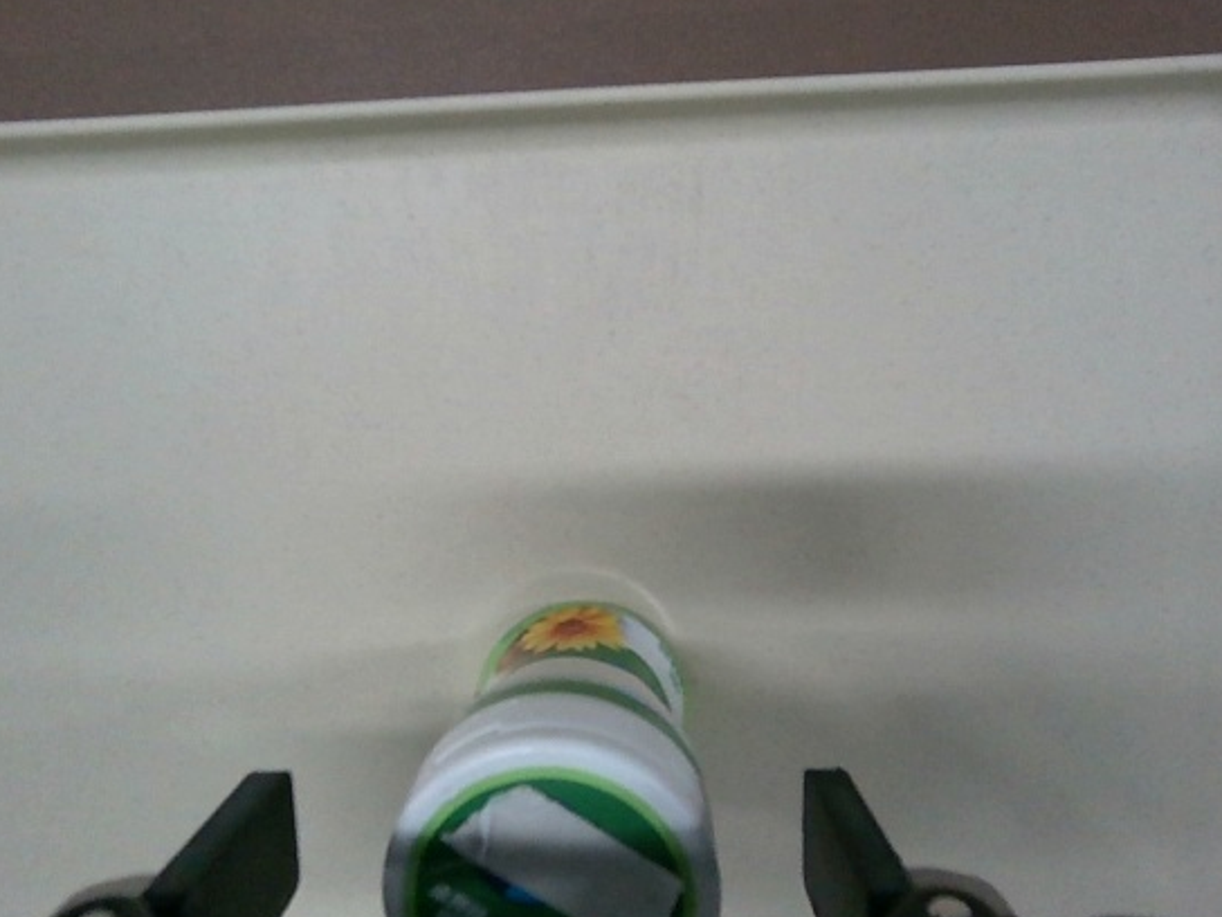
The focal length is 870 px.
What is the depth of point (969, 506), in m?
0.208
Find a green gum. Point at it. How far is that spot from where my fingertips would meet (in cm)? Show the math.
Where the fingertips would meet: pixel (553, 777), depth: about 15.5 cm
Green gum: pixel (560, 828), depth: about 13.1 cm
Forward = object depth - fingertip depth = 13.1 - 15.5 = -2.4 cm
Right of the fingertips: about 0.3 cm
Down from the fingertips: about 0.0 cm
Distance = sqrt(forward^2 + right^2 + down^2) = sqrt((-2.4)^2 + 0.3^2 + 0.0^2) = 2.4 cm
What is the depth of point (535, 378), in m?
0.208
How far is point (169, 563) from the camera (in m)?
0.217
